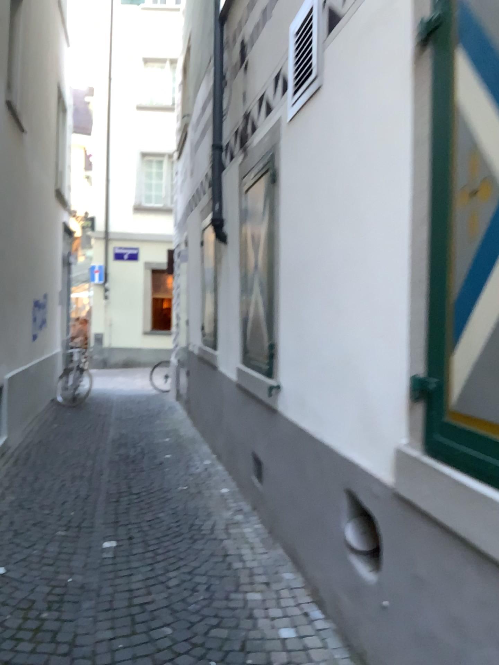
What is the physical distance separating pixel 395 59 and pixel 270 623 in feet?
7.79

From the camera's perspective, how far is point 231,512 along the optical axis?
3930mm

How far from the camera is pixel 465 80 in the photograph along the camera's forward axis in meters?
1.55

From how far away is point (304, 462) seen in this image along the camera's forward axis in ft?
9.77

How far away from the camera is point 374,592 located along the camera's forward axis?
2.12 m

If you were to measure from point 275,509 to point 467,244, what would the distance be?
2.48m

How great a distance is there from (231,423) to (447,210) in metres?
3.55

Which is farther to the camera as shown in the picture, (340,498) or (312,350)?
(312,350)

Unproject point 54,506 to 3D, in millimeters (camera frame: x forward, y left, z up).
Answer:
(3996, 1390, -1300)

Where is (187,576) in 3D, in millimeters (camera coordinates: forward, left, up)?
(2963, 326, -1337)

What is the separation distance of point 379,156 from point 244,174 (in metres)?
2.42

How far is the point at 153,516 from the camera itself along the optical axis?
3844 millimetres

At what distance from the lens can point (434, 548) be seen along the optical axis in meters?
1.69

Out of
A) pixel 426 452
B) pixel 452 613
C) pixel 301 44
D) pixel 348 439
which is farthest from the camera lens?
pixel 301 44

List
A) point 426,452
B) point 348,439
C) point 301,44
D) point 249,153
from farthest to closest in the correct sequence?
point 249,153, point 301,44, point 348,439, point 426,452

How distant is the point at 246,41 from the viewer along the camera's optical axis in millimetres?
4336

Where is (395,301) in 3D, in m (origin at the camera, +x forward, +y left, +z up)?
(1.99, -0.52, 0.09)

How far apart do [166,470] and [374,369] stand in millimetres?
3251

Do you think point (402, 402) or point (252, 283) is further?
point (252, 283)

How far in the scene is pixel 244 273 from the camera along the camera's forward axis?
14.8 ft

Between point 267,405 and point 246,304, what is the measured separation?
0.98m

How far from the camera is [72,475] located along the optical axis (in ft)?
15.5

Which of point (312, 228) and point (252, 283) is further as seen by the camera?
point (252, 283)
